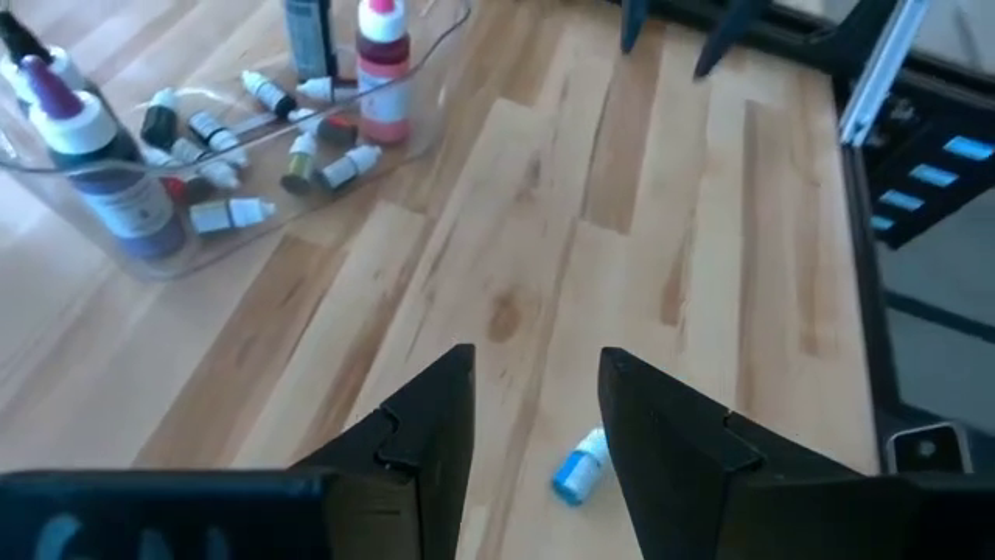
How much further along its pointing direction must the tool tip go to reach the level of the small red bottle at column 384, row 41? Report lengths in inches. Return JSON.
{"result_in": 9.8}
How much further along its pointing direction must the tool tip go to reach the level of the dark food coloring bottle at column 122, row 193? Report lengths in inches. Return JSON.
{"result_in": 6.4}
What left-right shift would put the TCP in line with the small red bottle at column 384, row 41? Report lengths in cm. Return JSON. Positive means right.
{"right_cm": -8.4}
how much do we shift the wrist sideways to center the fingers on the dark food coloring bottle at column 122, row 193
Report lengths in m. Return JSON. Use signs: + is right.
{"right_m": -0.208}
